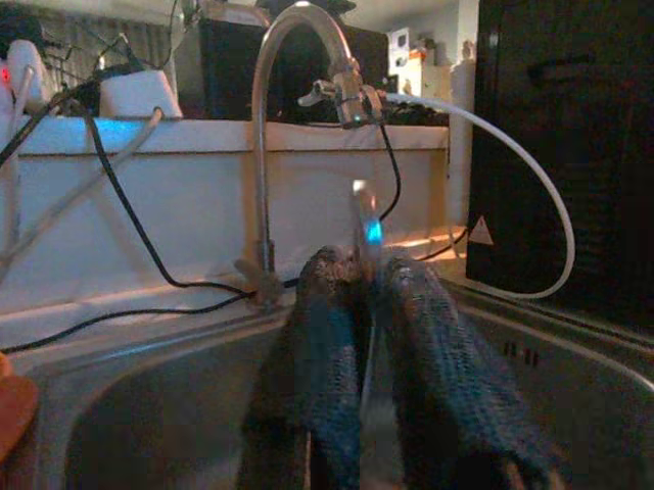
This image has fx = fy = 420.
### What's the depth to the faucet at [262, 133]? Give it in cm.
47.7 cm

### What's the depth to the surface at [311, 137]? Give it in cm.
54.8 cm

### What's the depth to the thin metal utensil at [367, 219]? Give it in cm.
9.0 cm

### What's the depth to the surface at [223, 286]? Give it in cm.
51.5 cm

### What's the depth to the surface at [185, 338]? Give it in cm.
45.2 cm

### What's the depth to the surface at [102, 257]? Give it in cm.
45.3 cm

